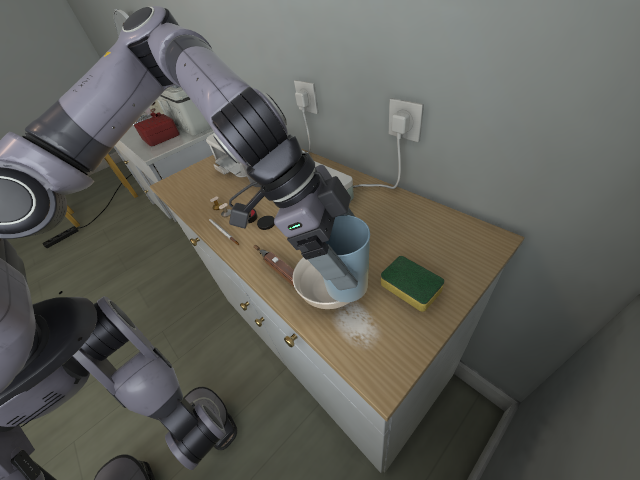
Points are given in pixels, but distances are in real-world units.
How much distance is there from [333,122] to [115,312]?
0.740m

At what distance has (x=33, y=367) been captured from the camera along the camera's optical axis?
0.546m

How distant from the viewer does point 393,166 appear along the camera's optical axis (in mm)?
766

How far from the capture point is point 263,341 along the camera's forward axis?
4.342 ft

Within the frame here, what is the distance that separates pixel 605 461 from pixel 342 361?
30.9cm

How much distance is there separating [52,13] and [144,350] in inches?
118.64

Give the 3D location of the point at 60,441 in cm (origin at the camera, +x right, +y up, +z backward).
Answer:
(-102.0, -79.2, -114.0)

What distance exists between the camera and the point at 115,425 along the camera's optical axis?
3.786 ft

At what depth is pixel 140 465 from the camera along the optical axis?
94.1cm

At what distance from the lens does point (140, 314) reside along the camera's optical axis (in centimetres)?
153.0

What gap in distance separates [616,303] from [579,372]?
0.149 meters

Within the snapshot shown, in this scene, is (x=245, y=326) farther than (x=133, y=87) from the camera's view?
Yes

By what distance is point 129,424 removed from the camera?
114.9 cm

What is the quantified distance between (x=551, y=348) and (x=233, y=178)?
3.243 ft

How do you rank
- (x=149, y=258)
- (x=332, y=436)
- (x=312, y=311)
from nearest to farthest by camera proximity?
(x=312, y=311) < (x=332, y=436) < (x=149, y=258)

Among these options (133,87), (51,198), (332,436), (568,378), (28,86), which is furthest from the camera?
(28,86)

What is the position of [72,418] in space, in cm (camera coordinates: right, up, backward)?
(-102.1, -73.7, -119.7)

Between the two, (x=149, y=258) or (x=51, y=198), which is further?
(x=149, y=258)

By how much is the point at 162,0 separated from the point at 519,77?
1.371 metres

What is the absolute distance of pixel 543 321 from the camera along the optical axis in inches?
27.41

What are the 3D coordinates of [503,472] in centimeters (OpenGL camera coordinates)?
(40.3, -51.0, -63.6)

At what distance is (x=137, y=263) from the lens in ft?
5.967
